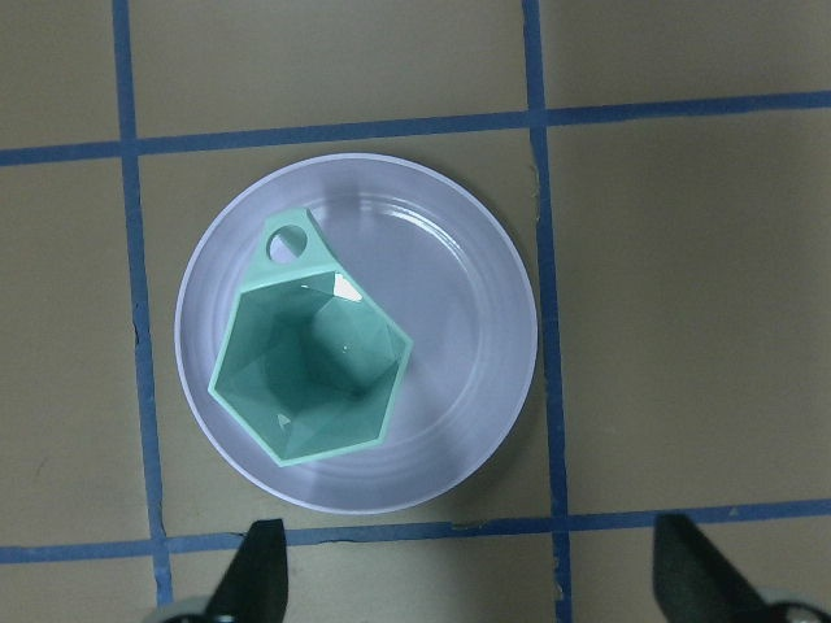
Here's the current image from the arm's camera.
| width across the plate (centimeters) | 20.1 |
| the plate camera depth (centimeters) | 34.7 |
